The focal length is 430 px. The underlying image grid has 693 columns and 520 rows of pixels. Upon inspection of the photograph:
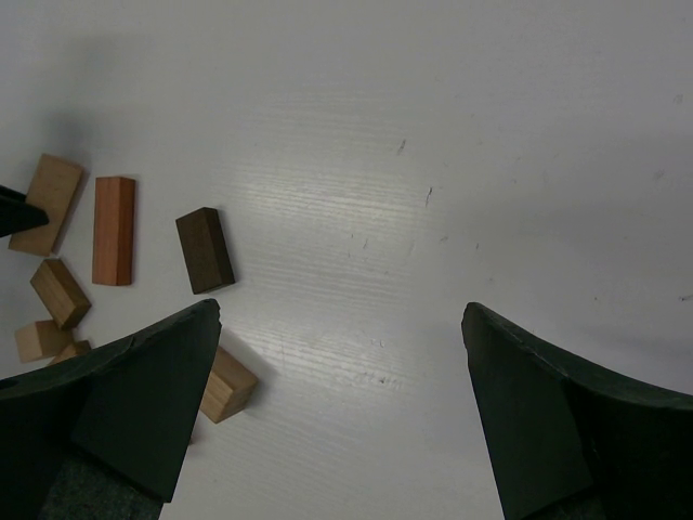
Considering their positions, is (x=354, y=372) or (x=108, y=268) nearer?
(x=354, y=372)

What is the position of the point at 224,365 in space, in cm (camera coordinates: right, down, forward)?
(-9.3, 7.7, 30.3)

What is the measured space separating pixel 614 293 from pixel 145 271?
13.25 inches

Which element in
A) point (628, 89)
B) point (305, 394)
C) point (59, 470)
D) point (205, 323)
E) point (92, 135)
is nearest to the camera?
point (59, 470)

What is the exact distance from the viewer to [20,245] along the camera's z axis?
0.37 meters

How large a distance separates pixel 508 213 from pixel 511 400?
16.7 cm

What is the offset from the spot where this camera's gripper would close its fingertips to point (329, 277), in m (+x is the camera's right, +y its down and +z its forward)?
(-0.012, -0.005, 0.140)

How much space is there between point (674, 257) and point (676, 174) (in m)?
0.04

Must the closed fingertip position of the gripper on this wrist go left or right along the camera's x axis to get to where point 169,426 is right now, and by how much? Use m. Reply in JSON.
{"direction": "left", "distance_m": 0.044}

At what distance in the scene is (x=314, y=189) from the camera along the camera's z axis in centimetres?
29.4

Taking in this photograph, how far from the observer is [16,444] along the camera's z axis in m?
0.06

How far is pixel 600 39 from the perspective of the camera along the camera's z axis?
0.23m

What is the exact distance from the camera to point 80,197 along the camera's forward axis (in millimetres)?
379

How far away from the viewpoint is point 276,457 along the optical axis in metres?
0.30

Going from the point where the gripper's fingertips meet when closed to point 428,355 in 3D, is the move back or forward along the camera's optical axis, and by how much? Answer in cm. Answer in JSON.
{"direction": "forward", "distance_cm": 11.6}

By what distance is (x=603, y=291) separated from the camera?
0.23 m

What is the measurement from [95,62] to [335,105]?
0.796ft

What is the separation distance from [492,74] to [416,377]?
0.19 metres

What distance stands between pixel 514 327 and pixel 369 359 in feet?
0.56

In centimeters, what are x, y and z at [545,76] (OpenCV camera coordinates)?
(10.9, -10.4, 24.1)

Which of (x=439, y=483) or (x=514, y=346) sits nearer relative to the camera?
(x=514, y=346)

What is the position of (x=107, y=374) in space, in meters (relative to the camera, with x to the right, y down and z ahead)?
(-0.050, 0.023, 0.085)

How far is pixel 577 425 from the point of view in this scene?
0.07m

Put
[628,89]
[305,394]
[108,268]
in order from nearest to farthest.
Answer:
[628,89]
[305,394]
[108,268]

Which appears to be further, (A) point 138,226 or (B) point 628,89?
(A) point 138,226

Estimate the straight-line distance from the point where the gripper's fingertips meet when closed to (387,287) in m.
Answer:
0.13

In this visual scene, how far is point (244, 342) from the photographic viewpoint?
315 mm
